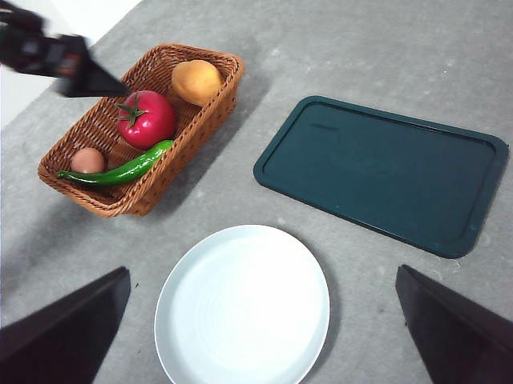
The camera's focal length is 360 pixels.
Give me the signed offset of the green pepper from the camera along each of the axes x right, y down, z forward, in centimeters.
(-17.6, -2.8, 49.0)
